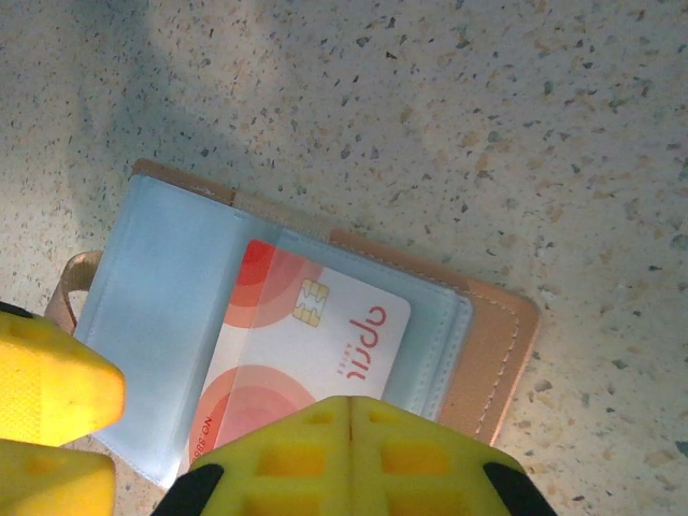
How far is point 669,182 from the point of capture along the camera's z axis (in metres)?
0.085

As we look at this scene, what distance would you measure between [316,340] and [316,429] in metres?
0.038

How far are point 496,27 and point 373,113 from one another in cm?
3.8

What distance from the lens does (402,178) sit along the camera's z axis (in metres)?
0.116

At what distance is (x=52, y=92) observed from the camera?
228 mm

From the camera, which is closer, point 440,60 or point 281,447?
point 281,447

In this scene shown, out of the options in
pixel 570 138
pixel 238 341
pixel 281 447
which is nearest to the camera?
pixel 281 447

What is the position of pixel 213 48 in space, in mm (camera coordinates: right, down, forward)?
(-51, -83, 161)

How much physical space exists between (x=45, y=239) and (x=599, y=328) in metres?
0.246

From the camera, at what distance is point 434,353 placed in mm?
95

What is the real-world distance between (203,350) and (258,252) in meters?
0.037

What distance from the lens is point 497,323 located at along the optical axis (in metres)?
0.093

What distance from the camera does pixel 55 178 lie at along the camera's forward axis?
0.710 feet

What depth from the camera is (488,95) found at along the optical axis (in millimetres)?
106

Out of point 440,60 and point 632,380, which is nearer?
point 632,380

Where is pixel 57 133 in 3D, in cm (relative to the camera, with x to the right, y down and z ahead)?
(-15.2, -6.8, 22.0)

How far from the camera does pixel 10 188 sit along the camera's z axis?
0.798 feet
